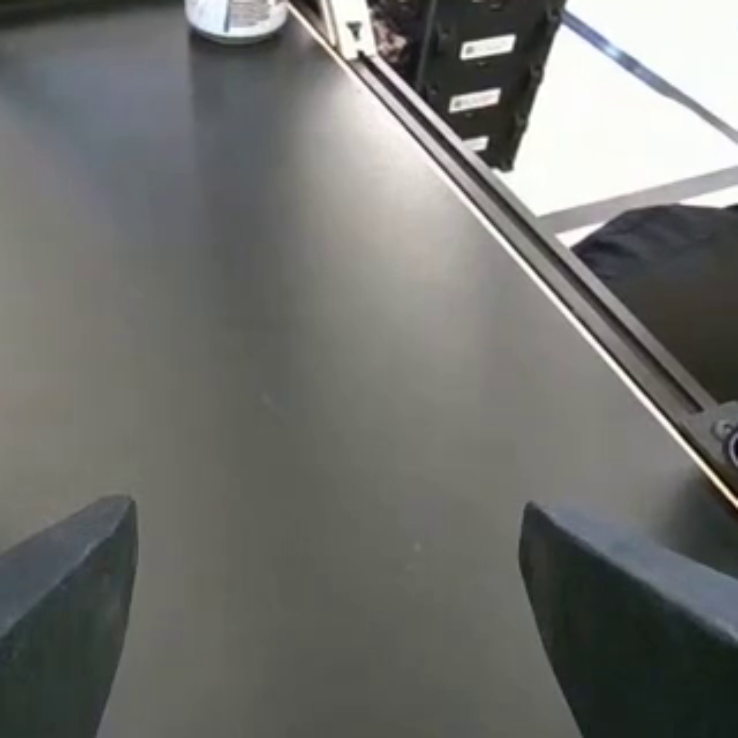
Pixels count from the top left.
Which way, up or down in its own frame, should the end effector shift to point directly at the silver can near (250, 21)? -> up
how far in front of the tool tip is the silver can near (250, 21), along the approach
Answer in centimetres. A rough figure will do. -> 36 centimetres
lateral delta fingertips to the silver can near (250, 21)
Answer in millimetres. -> left 20 millimetres
